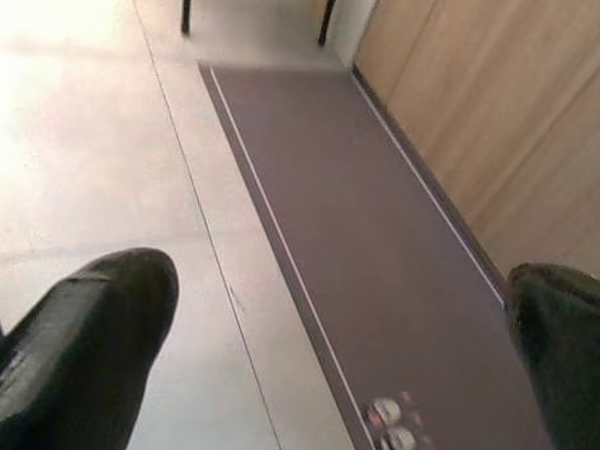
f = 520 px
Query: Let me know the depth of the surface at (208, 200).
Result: Approx. 1083 millimetres.
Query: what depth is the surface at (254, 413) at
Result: Approx. 793 millimetres.
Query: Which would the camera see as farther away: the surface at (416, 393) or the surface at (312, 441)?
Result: The surface at (416, 393).
